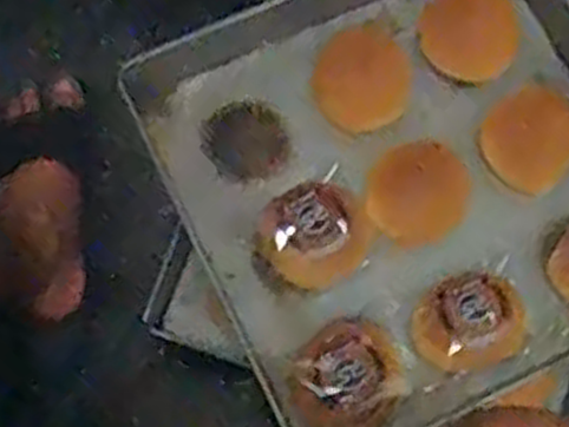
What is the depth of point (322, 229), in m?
0.852
